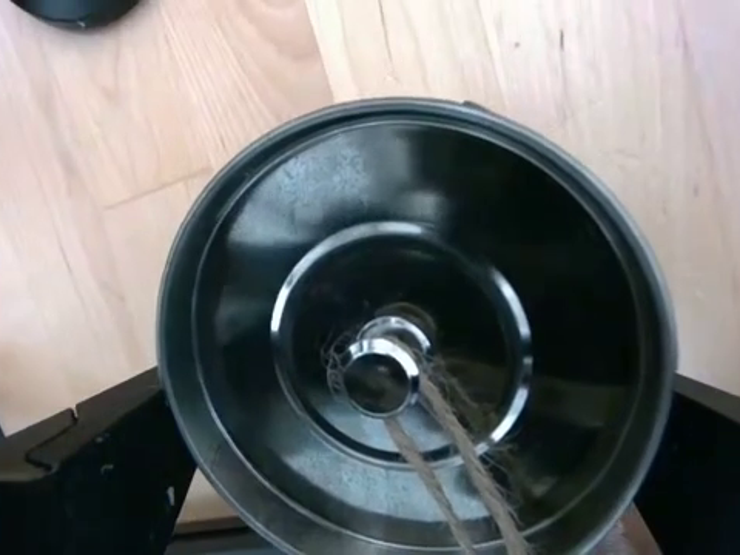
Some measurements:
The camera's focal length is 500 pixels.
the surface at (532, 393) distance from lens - 3.4 inches
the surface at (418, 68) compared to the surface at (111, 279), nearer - the surface at (418, 68)
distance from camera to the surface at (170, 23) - 6.6 inches
